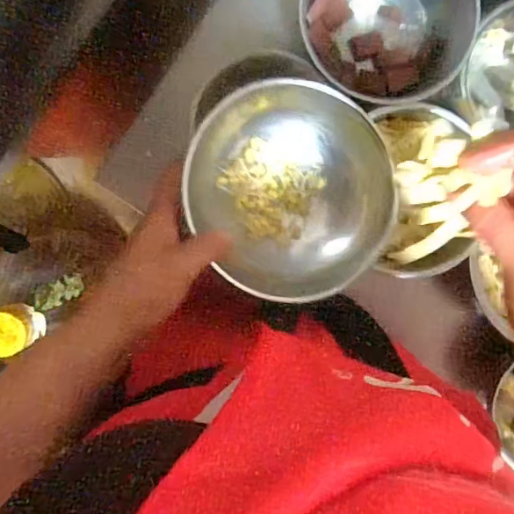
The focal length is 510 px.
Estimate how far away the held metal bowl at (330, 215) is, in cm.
40.4
